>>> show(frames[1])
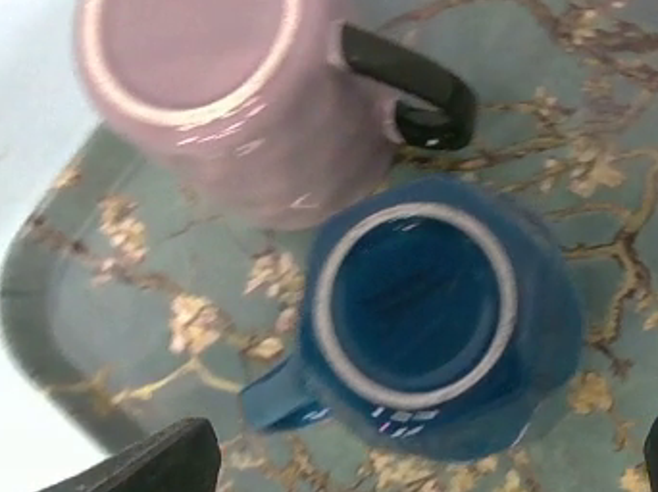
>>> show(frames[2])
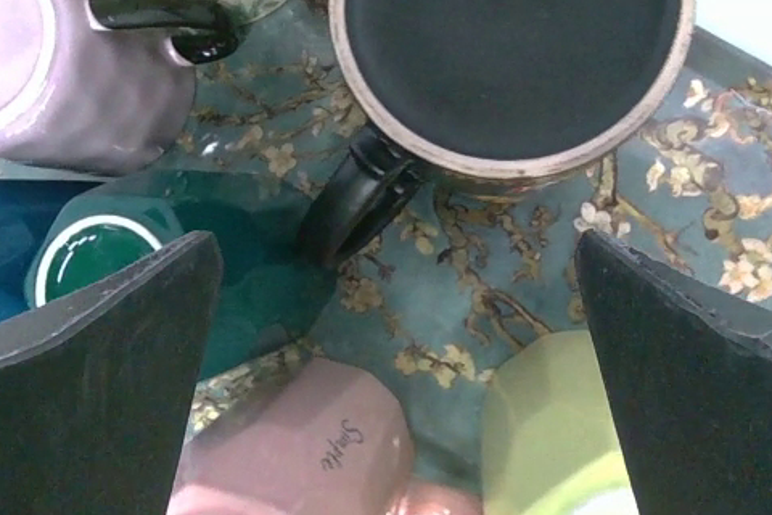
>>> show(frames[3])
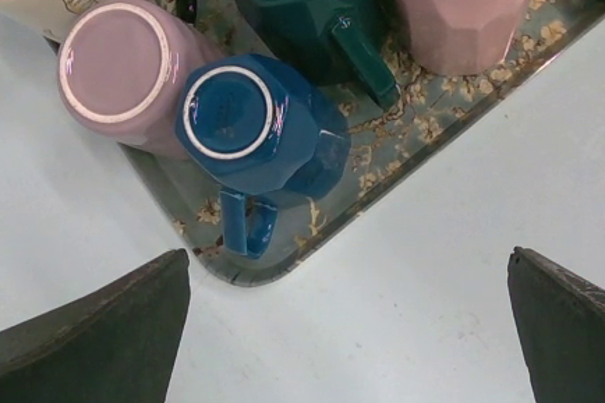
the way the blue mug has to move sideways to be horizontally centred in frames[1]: left.
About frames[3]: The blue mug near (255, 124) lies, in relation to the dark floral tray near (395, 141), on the left side of it in the image.
